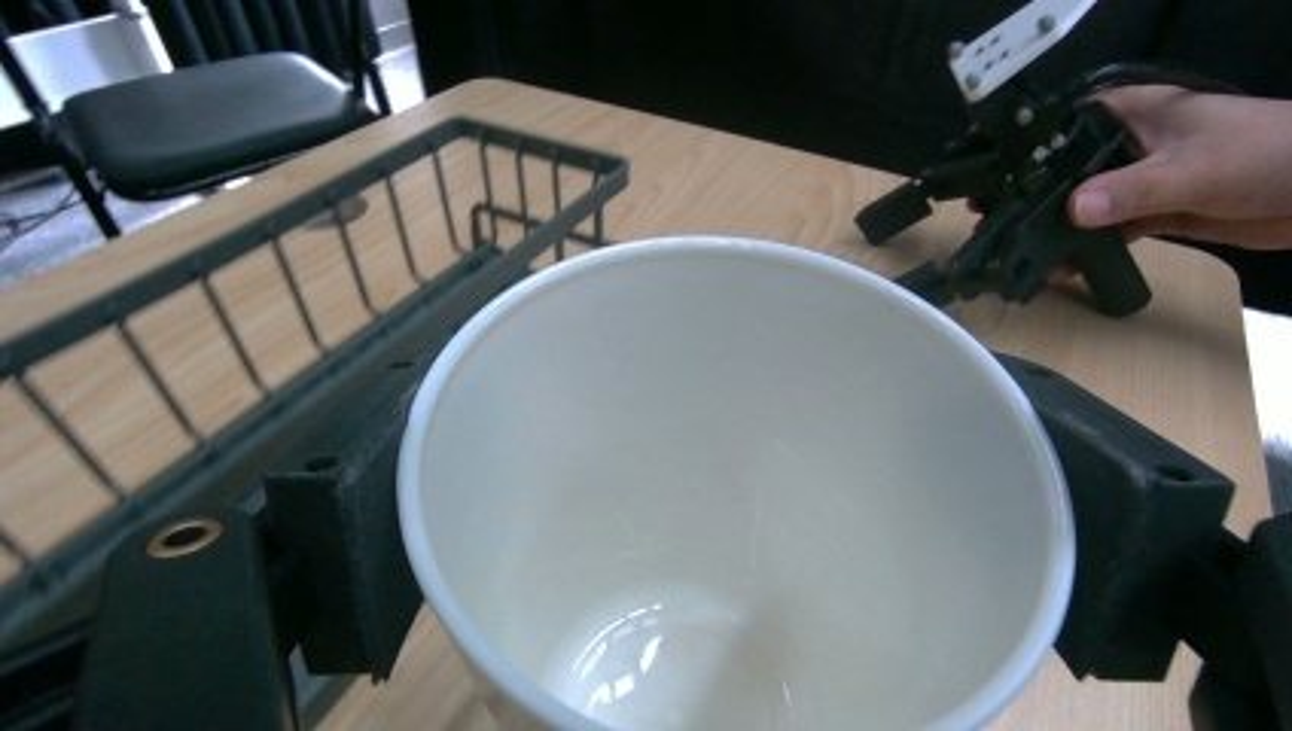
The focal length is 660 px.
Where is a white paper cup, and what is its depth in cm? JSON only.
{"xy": [732, 491], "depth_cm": 11.8}
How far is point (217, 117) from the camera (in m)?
0.96
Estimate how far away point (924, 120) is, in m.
1.21
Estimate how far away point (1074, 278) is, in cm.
38.7
